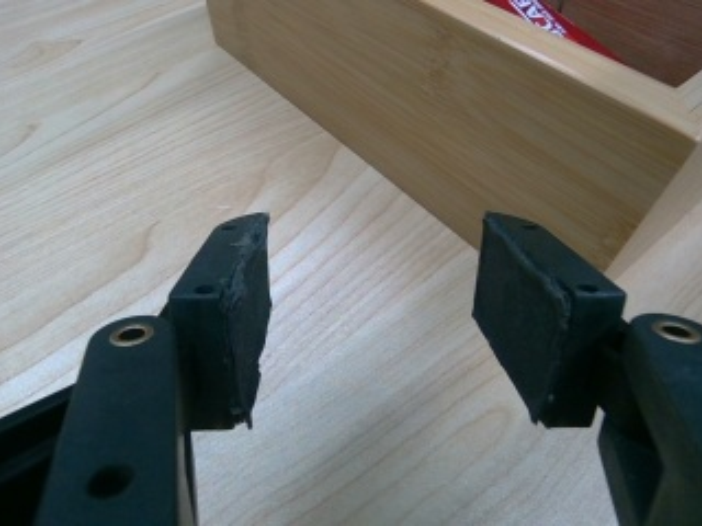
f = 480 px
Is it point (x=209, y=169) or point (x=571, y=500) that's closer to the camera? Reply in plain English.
Point (x=571, y=500), it seems.
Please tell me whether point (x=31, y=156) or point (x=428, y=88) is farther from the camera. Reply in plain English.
Point (x=31, y=156), by depth.
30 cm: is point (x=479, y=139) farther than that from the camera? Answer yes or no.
no
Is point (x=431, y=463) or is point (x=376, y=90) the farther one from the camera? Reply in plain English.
Point (x=376, y=90) is further away.
